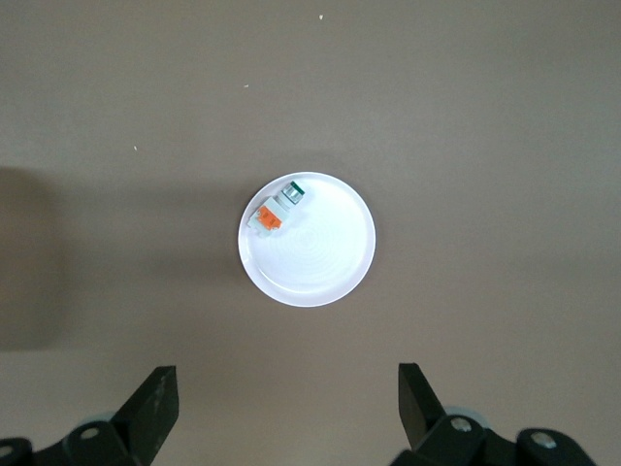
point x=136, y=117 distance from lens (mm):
482
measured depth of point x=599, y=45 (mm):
489
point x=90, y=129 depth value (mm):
483
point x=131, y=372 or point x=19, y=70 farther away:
point x=131, y=372
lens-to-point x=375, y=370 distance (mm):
557
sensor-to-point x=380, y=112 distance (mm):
493
